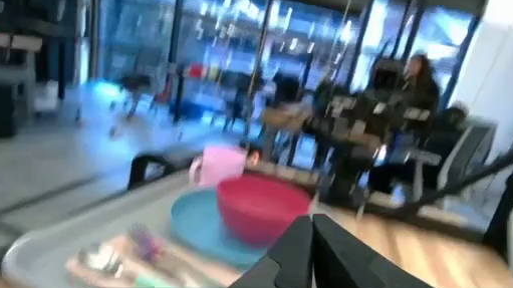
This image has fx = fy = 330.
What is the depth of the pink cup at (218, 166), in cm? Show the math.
Physical size ≈ 11.0 cm
Edge pixels: (191, 166), (244, 166)
Size in the image = 244 − 191 = 53 px
Depth = focal length × physical size / size in the image = 330 × 11.0 / 53 = 68.5 cm
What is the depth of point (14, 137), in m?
3.088
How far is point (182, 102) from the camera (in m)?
4.640
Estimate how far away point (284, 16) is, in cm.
392.9
